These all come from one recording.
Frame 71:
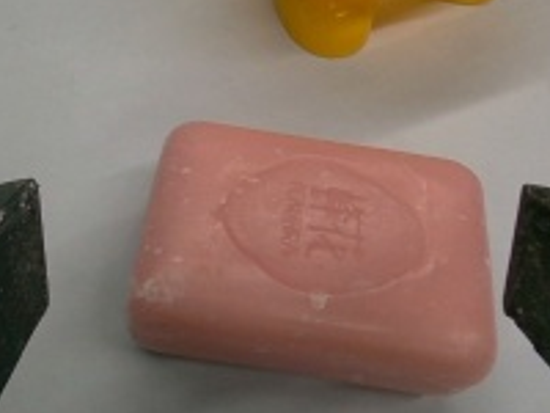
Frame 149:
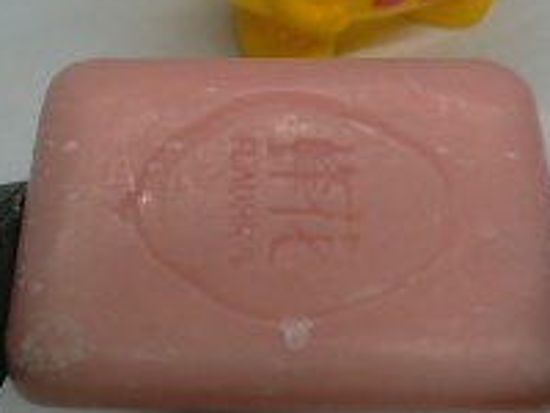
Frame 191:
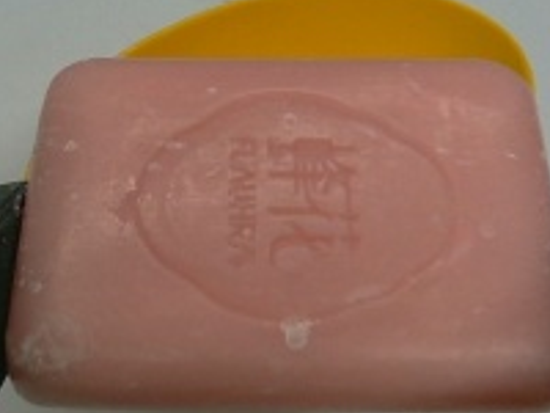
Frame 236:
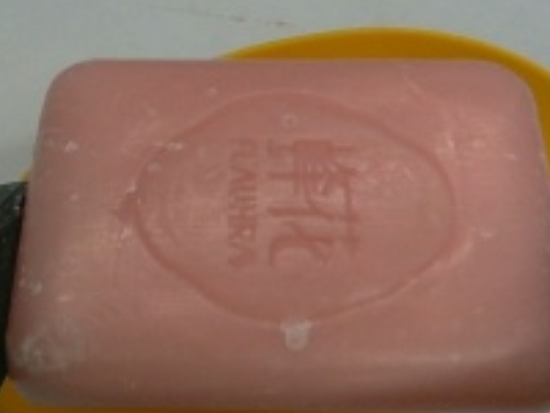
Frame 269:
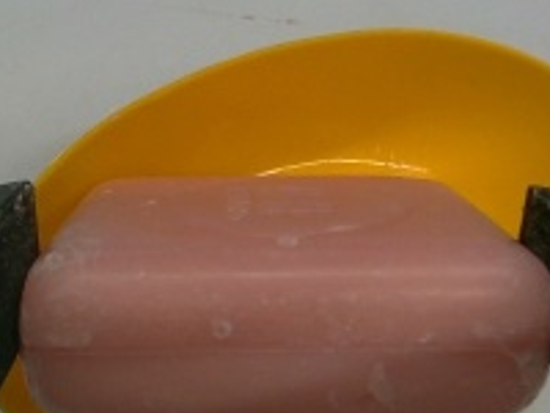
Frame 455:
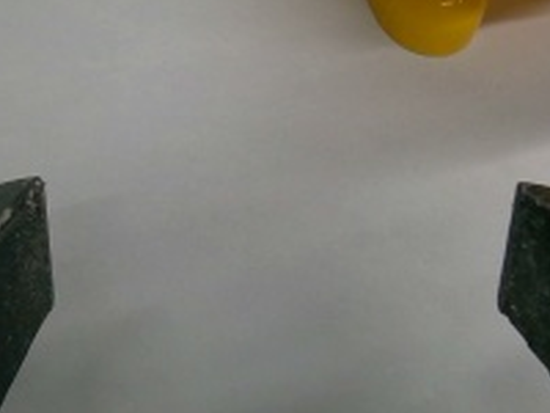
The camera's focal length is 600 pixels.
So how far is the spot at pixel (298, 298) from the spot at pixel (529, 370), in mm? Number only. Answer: 48
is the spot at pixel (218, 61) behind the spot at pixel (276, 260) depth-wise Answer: yes
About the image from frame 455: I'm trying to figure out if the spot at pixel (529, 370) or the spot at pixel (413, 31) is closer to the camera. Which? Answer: spot at pixel (529, 370)
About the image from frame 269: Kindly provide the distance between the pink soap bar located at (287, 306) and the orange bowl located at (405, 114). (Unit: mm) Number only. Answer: 75
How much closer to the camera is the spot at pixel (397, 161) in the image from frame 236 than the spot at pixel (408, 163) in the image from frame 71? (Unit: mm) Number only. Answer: 57
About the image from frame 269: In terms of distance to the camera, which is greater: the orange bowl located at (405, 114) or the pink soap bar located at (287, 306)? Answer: orange bowl
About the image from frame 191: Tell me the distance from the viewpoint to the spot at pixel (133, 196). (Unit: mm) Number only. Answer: 81
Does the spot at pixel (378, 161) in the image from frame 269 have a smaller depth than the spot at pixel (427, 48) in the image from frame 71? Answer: yes
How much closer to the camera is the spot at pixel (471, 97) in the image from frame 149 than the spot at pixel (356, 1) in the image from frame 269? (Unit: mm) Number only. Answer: 110
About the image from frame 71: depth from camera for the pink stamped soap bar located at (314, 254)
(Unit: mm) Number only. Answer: 125
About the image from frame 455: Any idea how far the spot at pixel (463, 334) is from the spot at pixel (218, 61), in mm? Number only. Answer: 85
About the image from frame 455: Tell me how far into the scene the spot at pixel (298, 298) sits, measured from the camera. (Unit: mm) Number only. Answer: 124
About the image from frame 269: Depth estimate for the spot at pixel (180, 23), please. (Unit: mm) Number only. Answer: 189
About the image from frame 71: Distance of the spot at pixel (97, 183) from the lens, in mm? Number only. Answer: 159
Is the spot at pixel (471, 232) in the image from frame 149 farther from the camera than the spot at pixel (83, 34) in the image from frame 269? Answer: no
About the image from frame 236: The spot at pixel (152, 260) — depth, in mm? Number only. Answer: 77
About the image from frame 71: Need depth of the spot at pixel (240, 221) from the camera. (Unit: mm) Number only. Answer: 126
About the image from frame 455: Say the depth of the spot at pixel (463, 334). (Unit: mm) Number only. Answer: 127
